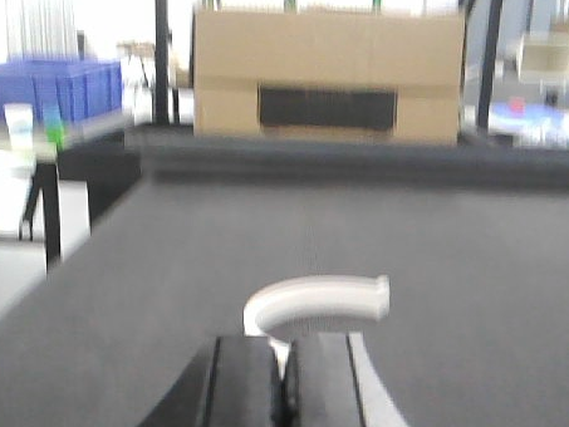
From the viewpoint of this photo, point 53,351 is 0.50 metres away.
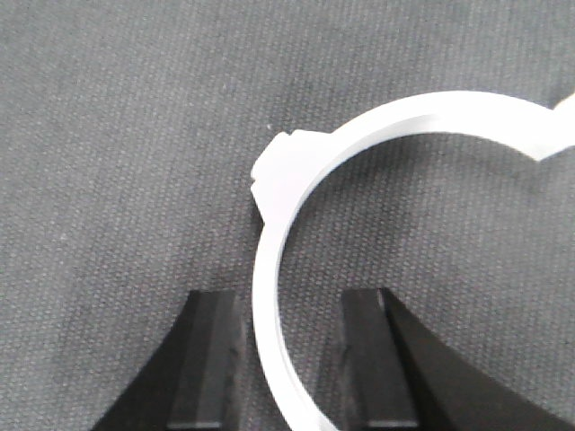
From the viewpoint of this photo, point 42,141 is 0.16 metres away.
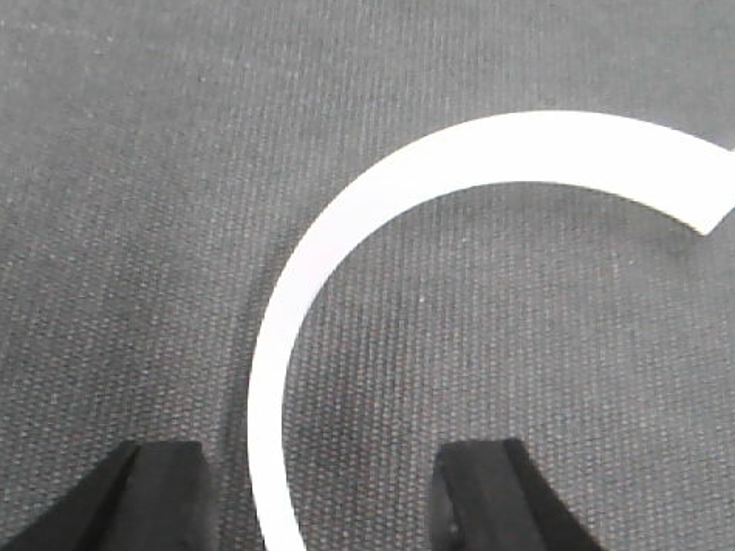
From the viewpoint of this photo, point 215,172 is 0.21 metres away.
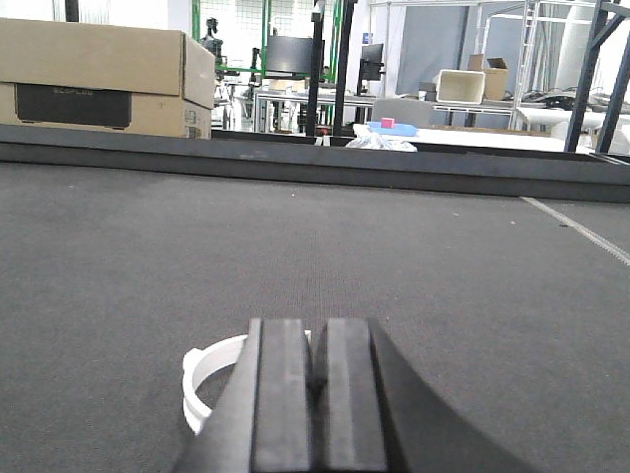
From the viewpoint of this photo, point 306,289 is 0.55 metres away.
